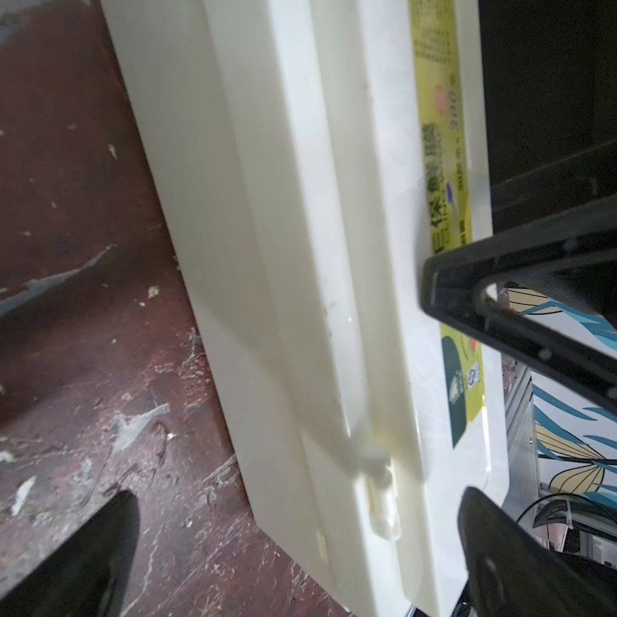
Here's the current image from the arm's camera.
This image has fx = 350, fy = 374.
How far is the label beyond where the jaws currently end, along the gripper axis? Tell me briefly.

About 5.8 cm.

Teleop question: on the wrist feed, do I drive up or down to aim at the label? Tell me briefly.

Up.

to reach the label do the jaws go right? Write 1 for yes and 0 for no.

1

